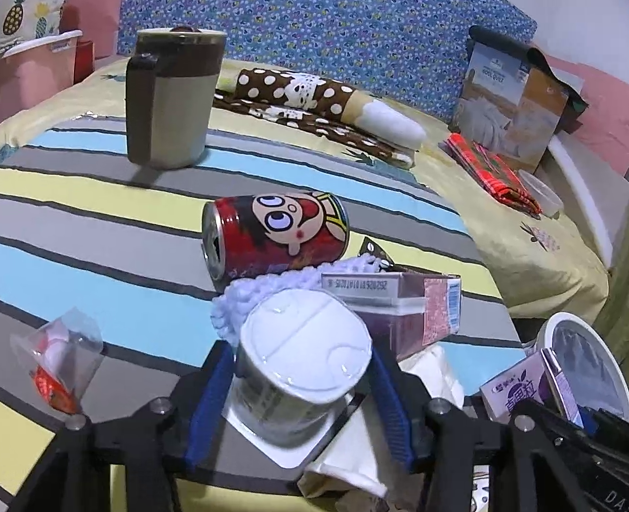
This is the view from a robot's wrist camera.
Is the gap between the camera and pixel [475, 130] smaller than 160 centimetres? Answer yes or no.
Yes
Relative to the camera, is pixel [487, 135] nearer than pixel [104, 304]? Answer yes or no.
No
Which is the more distant of pixel [260, 121] and pixel [254, 193]?
Pixel [260, 121], it's more distant.
Depth reading at pixel [180, 115]? A rough figure will do.
Looks like 23 centimetres.
From this vantage point, how far off is pixel [350, 250]? A rough figure will do.
It's 25 centimetres away.
